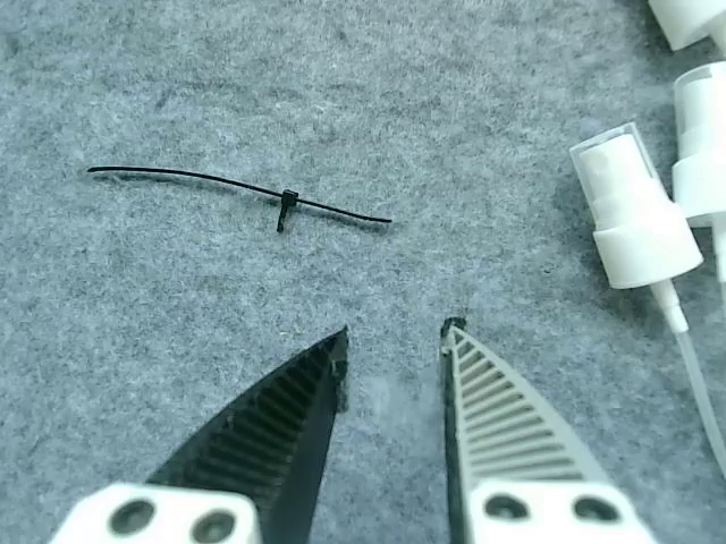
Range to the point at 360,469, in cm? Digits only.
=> 15.9
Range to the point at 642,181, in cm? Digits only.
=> 13.4
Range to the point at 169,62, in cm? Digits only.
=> 18.4
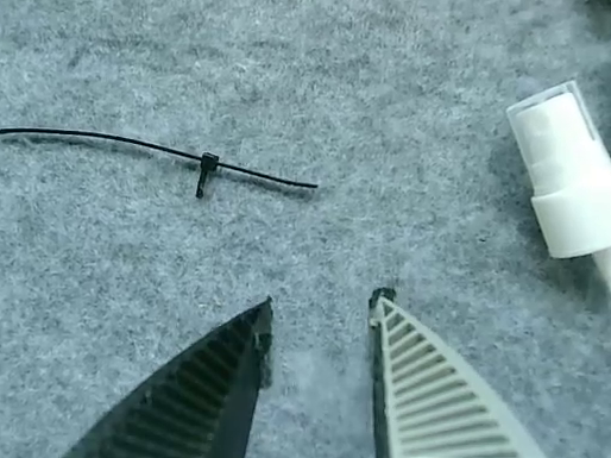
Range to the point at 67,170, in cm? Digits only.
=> 17.6
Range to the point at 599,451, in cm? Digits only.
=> 14.3
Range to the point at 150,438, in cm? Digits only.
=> 8.9
